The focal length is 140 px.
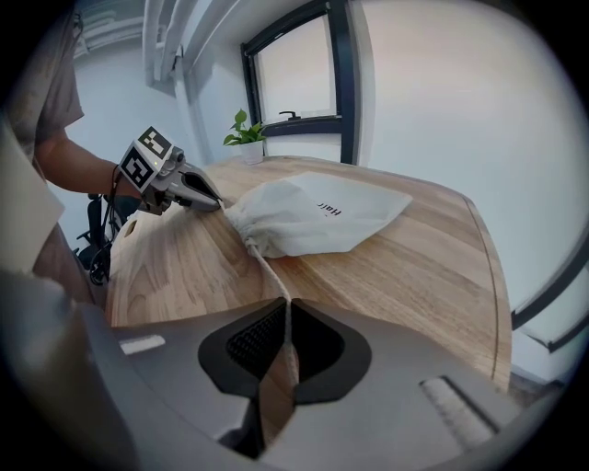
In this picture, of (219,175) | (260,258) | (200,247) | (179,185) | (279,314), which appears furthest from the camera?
(219,175)

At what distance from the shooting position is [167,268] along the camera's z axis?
0.493 ft

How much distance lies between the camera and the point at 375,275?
0.12 metres

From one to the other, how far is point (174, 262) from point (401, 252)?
0.962 ft

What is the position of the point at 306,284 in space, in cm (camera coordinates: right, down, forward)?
(1.0, 4.8, 12.3)

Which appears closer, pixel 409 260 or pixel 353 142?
pixel 409 260

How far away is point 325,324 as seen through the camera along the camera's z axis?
70mm

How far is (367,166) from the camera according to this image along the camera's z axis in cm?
73.4

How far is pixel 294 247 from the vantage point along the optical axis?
0.15 metres

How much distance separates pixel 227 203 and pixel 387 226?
29.9 centimetres

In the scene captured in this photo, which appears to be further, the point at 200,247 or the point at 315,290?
the point at 200,247

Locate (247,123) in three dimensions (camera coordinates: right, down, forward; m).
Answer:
(-0.428, -0.985, 1.034)

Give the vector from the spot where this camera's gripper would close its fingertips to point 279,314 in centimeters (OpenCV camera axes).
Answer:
(-0.4, 0.7, -1.4)

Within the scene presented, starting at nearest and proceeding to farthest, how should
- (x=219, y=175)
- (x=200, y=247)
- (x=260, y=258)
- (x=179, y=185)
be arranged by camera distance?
(x=260, y=258) < (x=200, y=247) < (x=179, y=185) < (x=219, y=175)

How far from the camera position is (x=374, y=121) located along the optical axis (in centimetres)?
56.4

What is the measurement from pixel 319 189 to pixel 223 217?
0.613 feet

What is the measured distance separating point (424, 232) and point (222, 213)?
336mm

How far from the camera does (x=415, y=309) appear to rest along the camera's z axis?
87 millimetres

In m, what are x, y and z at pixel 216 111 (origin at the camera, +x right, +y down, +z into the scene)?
(-0.711, -1.107, 0.933)

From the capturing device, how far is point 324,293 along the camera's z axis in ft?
0.37

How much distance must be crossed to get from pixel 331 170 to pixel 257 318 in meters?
0.42

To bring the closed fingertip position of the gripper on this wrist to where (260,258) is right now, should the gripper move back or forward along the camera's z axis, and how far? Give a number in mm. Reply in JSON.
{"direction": "forward", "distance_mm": 40}

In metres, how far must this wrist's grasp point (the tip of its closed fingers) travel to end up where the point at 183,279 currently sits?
0.13

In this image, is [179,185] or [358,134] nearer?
[179,185]

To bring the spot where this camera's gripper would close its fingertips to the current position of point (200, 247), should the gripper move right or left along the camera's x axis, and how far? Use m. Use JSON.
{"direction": "left", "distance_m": 0.128}

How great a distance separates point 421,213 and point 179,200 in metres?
0.43

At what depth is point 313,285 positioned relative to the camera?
12.1cm
